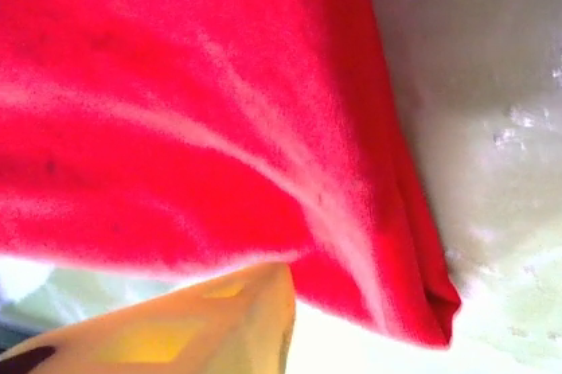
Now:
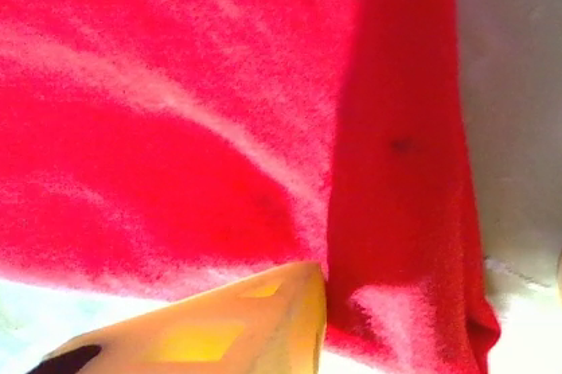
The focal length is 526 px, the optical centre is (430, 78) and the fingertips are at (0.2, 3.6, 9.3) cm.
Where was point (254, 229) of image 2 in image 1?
[281, 227]
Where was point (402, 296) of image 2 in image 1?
[375, 277]
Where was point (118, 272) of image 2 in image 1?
[188, 260]
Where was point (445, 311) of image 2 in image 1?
[407, 286]
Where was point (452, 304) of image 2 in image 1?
[412, 281]
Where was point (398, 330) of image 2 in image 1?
[375, 303]
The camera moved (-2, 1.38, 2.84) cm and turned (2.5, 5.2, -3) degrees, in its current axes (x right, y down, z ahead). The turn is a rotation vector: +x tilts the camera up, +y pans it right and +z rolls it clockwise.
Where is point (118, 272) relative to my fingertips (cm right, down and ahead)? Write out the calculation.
Match in image 1: (188, 260)
Lens distortion: small
Corrected for the turn = (188, 260) rotated by (-2.5, -5.2, 3) degrees = (112, 281)
Disparity in y = 281 − 272 = 9 px, too small to triangulate
Depth ≈ 12.3 cm
Right of the camera = (x − centre x) × depth / focal length = (118 − 430) × 12.3 / 526 = -7.3 cm
Down from the camera = (y − centre y) × depth / focal length = (272 − 78) × 12.3 / 526 = 4.5 cm
From the fingertips = (right, down, depth) − fingertips = (-7.3, 4.5, 12.3) − (0.2, 3.6, 9.3) = (-7.5, 0.9, 3.0) cm
Would closing now pinch that exact spot? no
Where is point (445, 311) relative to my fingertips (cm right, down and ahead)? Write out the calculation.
Match in image 1: (407, 286)
Lens distortion: small
Corrected for the turn = (407, 286) rotated by (-2.5, -5.2, 3) degrees = (346, 312)
Disparity in x = 346 − 445 = -99 px
Pixels from centre = 346 − 430 = -84 px
Depth = (focal length × move right − pixels from centre × move ahead) / disparity = (526 × (-2) − (-84) × 2.84) / (-99) = (-1052 − (-238.56)) / (-99) = -813.44 / (-99) = 8.2 cm
Right of the camera = (x − centre x) × depth / focal length = (445 − 430) × 8.2 / 526 = 0.2 cm
Down from the camera = (y − centre y) × depth / focal length = (311 − 78) × 8.2 / 526 = 3.6 cm
From the fingertips = (right, down, depth) − fingertips = (0.2, 3.6, 8.2) − (0.2, 3.6, 9.3) = (0.0, 0.0, -1.1) cm
Would closing now pinch that exact spot? yes
